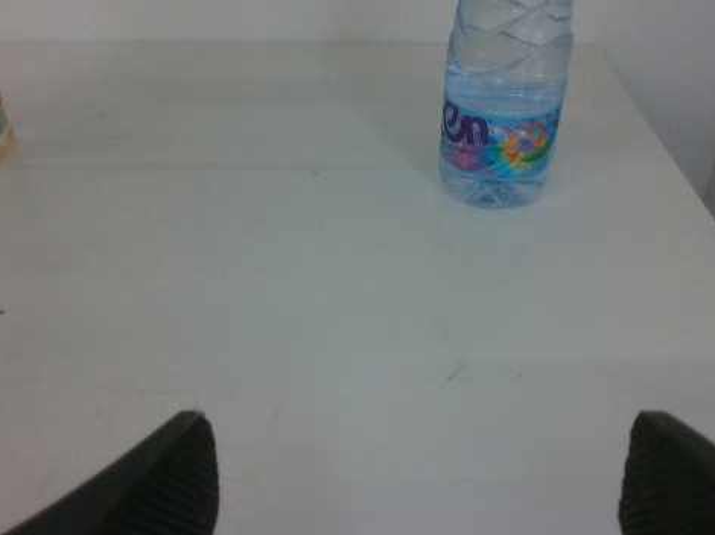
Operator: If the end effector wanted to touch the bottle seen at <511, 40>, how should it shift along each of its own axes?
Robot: 5.3 centimeters right, 6.1 centimeters up and 25.7 centimeters forward
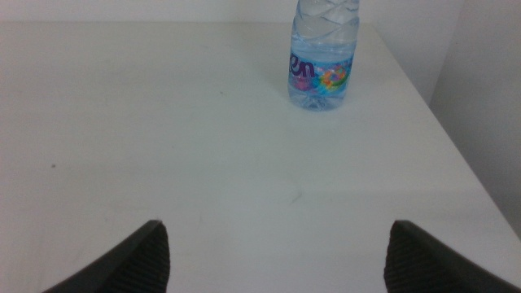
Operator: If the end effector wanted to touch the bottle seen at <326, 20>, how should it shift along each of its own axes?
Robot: 5.3 centimeters right, 6.2 centimeters up and 25.7 centimeters forward
